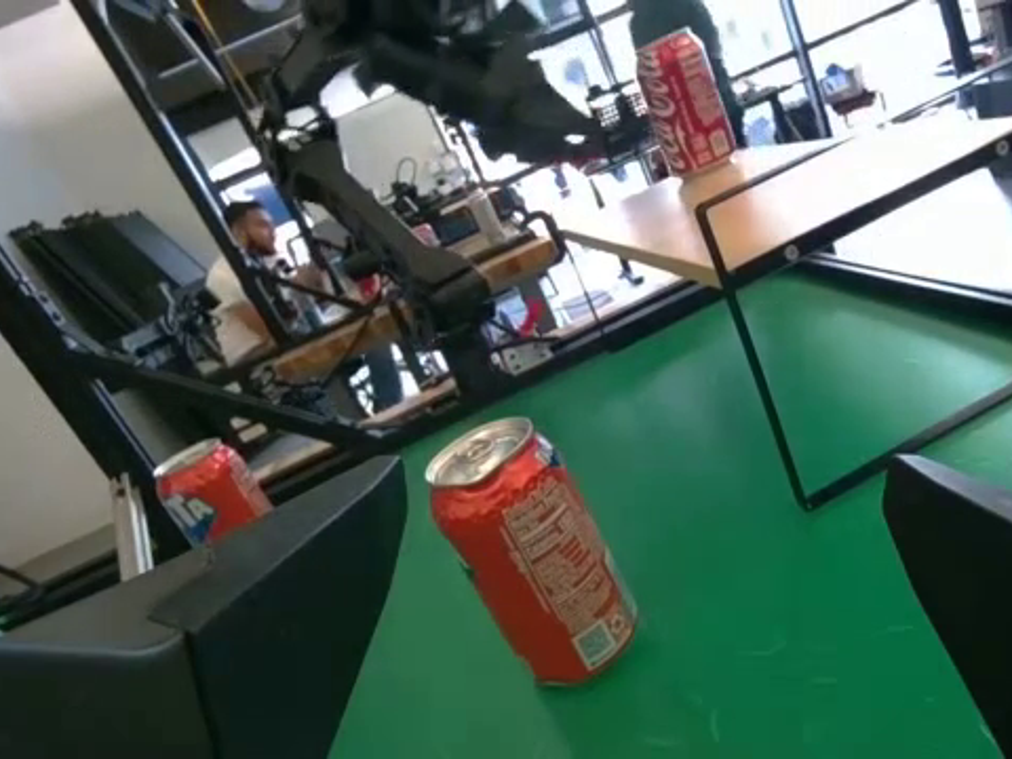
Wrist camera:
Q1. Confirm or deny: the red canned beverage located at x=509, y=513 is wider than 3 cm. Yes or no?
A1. yes

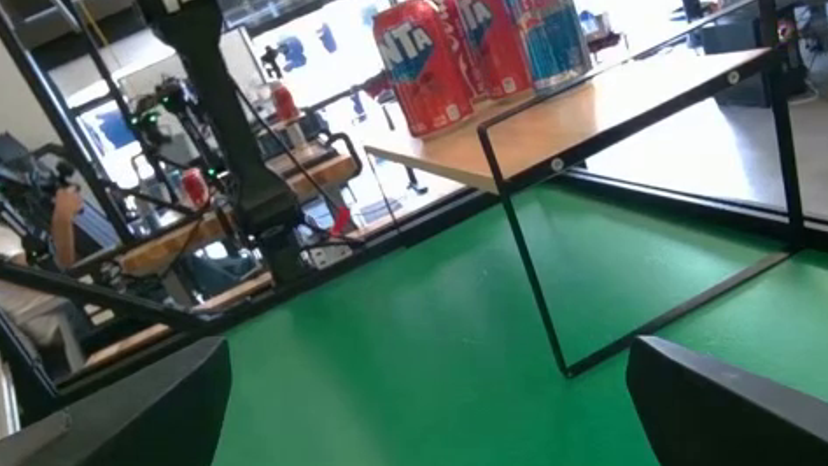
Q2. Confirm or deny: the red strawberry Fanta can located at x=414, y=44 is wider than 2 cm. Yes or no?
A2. yes

